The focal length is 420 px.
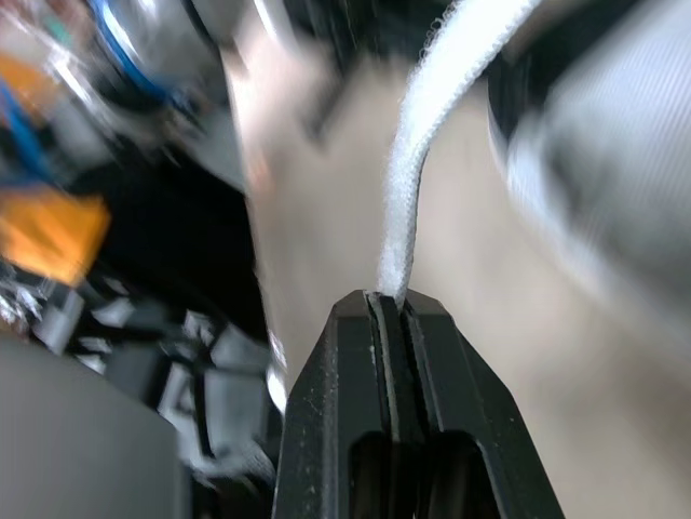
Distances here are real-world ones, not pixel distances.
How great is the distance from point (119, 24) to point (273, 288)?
17.0cm

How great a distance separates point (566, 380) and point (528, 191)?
66mm

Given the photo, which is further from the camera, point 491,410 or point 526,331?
point 526,331

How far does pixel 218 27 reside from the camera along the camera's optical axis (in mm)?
240

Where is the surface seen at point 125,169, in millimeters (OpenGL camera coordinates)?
(-160, 67, -306)

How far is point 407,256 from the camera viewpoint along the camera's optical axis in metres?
0.079

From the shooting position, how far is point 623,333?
11.4 cm

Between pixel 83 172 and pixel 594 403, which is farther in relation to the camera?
pixel 83 172

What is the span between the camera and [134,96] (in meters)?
0.265

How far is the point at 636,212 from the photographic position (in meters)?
0.120

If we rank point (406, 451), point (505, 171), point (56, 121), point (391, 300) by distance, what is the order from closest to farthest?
point (406, 451) < point (391, 300) < point (505, 171) < point (56, 121)

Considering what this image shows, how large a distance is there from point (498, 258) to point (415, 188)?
8.5cm

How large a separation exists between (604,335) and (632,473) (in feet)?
0.114

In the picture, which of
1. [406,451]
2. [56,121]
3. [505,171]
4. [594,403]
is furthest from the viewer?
[56,121]

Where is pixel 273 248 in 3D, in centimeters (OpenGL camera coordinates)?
(-4.3, 0.8, -25.9)

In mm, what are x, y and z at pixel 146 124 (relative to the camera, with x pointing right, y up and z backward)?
(-136, 94, -287)

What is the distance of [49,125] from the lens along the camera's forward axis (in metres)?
0.267

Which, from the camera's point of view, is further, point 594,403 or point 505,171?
point 505,171

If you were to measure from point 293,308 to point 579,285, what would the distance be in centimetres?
13.8

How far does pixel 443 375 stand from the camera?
0.203 ft

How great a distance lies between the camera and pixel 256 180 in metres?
0.308

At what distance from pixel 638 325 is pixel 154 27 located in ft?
0.863

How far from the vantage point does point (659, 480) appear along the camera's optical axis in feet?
0.322
